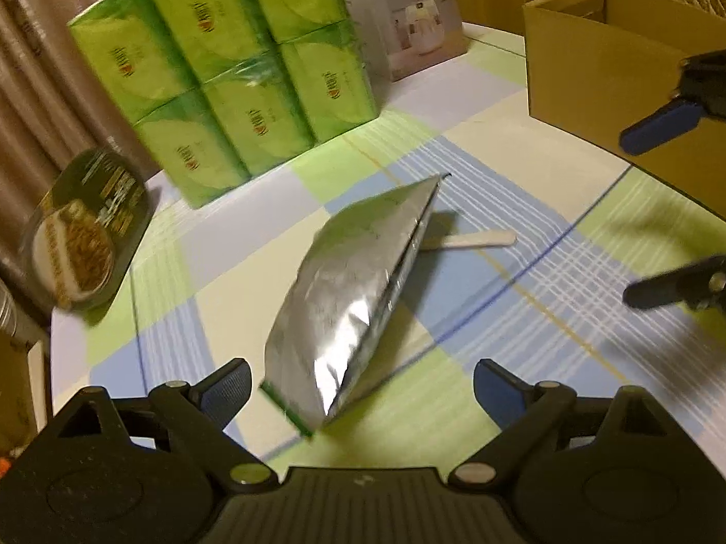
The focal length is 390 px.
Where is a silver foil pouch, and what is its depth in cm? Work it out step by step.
Location: (350, 298)
Edges: (296, 276), (394, 310)
Size in the image = √((394 - 296)² + (310 - 276)²) = 104 px
Real size ≈ 6.4 cm
Distance = focal length · real size / size in the image = 390 · 6.4 / 104 = 24.0 cm
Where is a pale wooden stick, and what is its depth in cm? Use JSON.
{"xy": [479, 240], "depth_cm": 28.1}
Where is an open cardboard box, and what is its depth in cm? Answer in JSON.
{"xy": [628, 67], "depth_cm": 22.3}
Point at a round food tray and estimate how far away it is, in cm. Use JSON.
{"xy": [83, 237], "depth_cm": 33.0}
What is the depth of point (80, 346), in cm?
32.6
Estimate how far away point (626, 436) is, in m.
0.061
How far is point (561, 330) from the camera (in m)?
0.225
